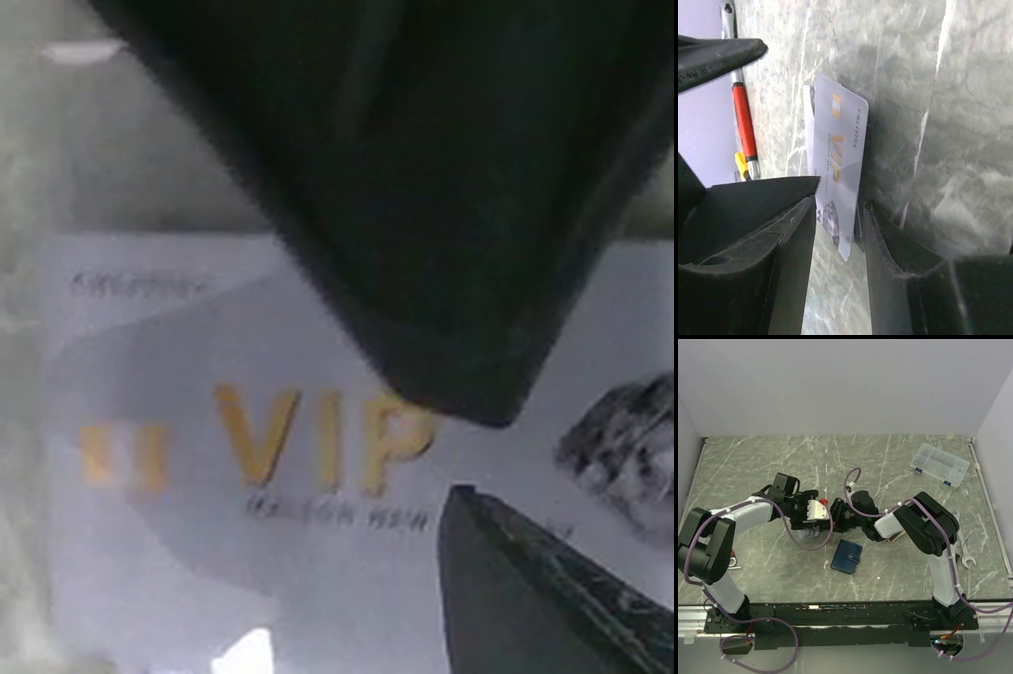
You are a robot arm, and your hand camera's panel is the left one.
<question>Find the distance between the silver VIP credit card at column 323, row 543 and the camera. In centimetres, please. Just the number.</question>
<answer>16.7</answer>
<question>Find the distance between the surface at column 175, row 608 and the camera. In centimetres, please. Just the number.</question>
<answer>17.4</answer>
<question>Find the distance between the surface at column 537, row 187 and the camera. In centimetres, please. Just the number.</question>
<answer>11.9</answer>
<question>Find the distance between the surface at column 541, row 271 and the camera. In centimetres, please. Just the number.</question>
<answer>12.5</answer>
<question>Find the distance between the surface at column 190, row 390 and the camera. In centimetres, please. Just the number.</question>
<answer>16.8</answer>
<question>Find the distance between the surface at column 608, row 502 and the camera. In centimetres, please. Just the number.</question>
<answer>15.8</answer>
